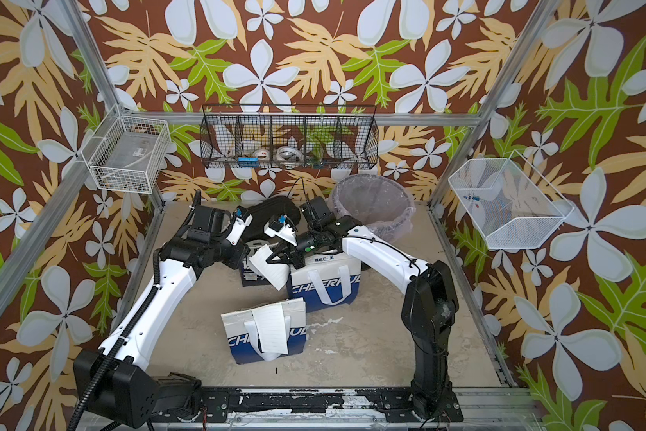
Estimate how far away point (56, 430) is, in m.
0.685
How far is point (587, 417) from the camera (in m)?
0.622
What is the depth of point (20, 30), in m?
0.610
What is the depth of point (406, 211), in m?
0.837
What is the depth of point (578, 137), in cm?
64.6
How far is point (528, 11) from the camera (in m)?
0.743
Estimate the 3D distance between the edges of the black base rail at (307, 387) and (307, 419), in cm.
7.5
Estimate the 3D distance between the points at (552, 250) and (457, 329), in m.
0.341
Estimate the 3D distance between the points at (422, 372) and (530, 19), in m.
0.944
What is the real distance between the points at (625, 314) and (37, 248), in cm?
118.0
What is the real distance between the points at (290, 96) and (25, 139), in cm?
68.9
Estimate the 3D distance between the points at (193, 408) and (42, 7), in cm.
99.2
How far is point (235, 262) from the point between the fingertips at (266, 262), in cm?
12.6
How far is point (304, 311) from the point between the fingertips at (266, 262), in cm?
18.6
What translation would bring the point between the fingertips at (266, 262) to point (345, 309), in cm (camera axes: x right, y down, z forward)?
24.7, 16.4, 11.8
